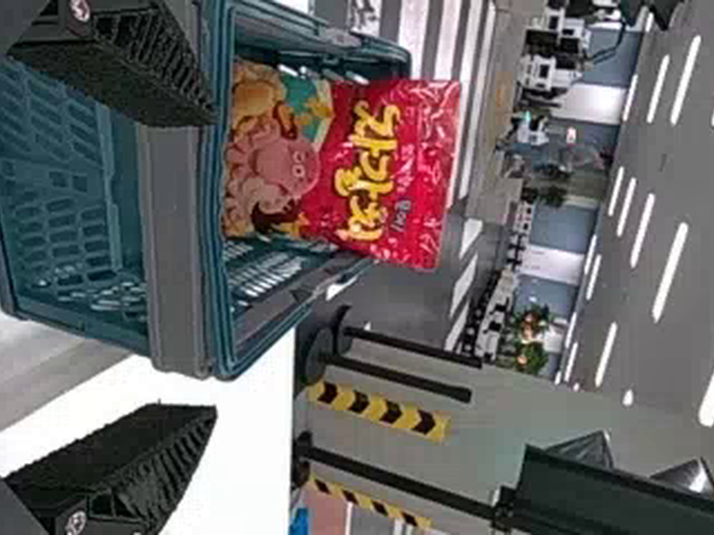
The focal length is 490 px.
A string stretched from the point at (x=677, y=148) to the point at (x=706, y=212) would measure 224.0 centimetres.
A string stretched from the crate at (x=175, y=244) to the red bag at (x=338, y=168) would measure 20.3 centimetres.
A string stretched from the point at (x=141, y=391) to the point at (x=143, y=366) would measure 2.3 centimetres.
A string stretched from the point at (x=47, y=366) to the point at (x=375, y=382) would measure 254.0 centimetres.
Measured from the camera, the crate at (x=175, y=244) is 24.7 centimetres away.
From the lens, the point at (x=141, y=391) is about 40.4 centimetres away.
